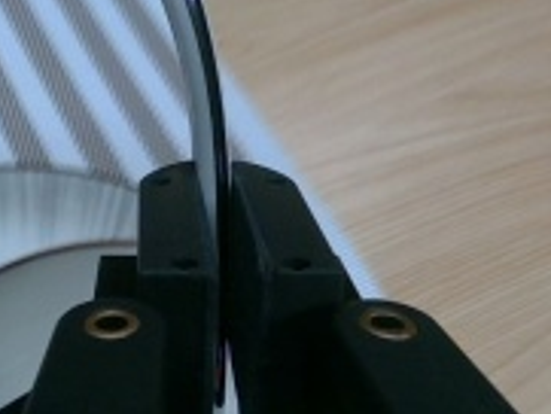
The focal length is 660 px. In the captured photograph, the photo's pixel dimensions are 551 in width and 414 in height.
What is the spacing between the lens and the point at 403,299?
24.5 centimetres

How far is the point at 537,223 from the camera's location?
28.0 centimetres

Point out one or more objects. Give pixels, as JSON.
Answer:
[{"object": "bowl", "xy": [202, 123]}]

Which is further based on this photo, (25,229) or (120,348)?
(25,229)

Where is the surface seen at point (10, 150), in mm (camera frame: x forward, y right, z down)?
(226, -95, -20)

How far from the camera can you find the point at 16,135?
0.230 m

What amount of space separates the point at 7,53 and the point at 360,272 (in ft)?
0.519

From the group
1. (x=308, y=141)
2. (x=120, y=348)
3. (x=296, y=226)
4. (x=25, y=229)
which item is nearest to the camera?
(x=120, y=348)

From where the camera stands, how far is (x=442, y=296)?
251 mm

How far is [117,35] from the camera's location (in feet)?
0.872

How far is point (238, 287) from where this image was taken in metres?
0.093

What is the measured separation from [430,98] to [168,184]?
0.211 m

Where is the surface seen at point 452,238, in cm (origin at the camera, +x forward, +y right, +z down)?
(26.5, 6.4, 1.2)

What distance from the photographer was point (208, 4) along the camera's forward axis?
0.289 meters

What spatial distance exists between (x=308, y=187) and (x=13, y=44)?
0.129 metres

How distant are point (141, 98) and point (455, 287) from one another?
0.445 ft

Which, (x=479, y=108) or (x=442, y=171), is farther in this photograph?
(x=479, y=108)

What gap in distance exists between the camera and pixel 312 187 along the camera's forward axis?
0.844 feet
